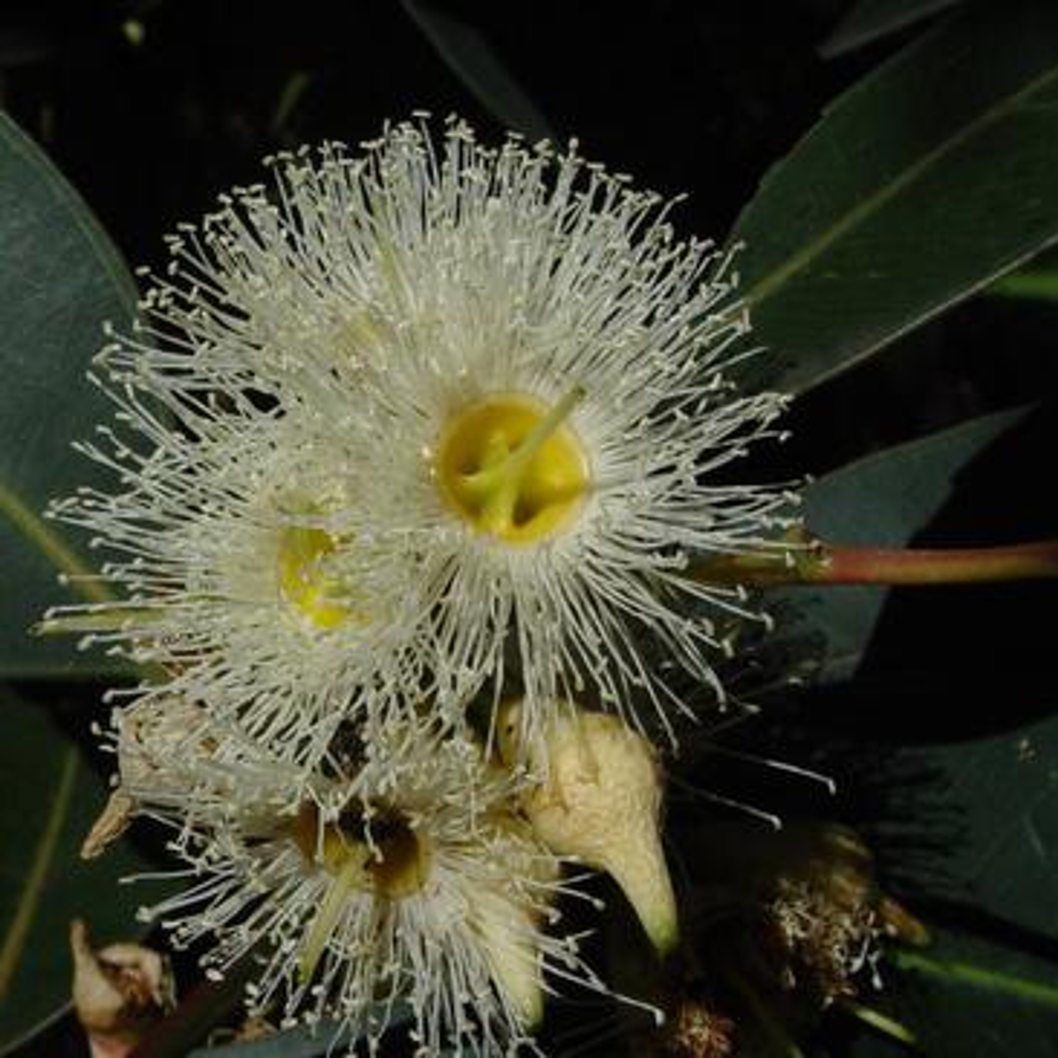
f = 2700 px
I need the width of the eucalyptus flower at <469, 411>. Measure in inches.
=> 1.5 in.
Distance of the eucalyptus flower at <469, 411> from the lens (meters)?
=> 0.157 m.
